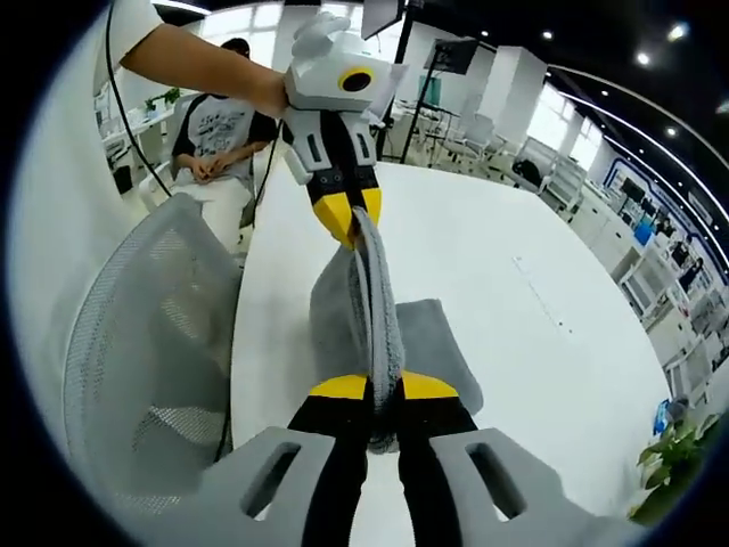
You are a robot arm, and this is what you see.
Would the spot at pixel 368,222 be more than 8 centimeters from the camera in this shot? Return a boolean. True
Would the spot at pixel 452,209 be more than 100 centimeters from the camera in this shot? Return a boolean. False
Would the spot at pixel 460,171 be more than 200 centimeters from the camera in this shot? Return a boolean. True
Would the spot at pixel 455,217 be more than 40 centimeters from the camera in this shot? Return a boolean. True
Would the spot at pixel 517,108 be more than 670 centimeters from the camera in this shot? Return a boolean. False
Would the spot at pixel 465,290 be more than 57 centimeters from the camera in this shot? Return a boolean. False
